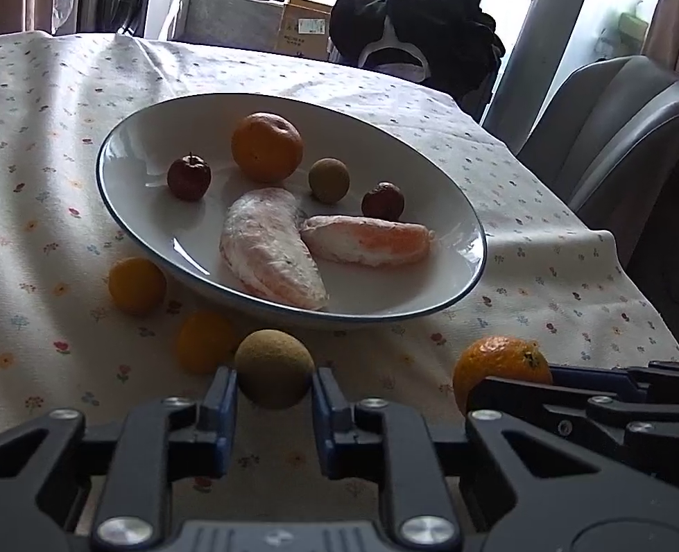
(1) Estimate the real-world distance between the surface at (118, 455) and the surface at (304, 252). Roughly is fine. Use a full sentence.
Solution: distance from the surface at (118, 455) to the surface at (304, 252) is roughly 18 centimetres
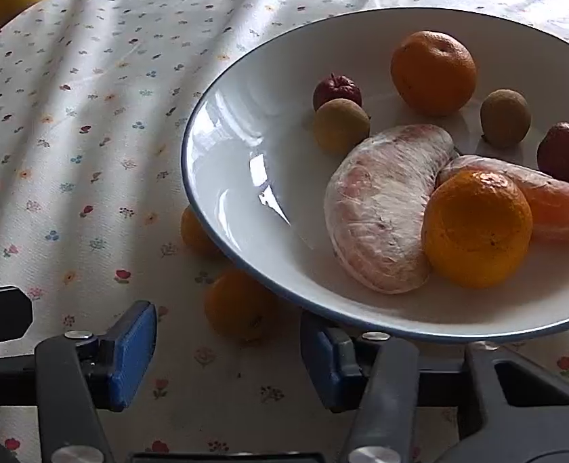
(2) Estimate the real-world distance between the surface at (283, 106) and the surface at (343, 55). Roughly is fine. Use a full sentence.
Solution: distance from the surface at (283, 106) to the surface at (343, 55) is roughly 5 centimetres
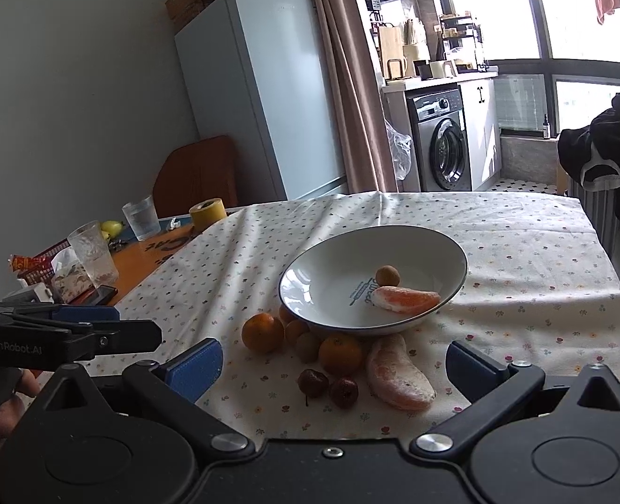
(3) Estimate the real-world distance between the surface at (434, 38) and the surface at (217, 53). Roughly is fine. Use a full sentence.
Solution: distance from the surface at (434, 38) to the surface at (217, 53) is roughly 216 centimetres
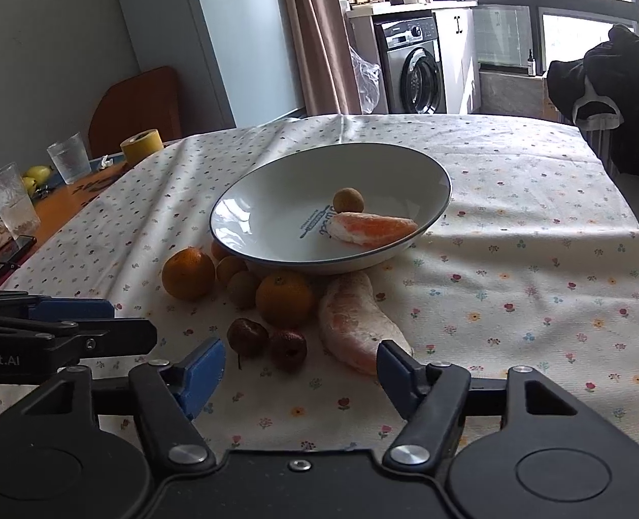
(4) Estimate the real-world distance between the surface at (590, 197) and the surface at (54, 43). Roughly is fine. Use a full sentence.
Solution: distance from the surface at (590, 197) to the surface at (54, 43) is roughly 160 centimetres
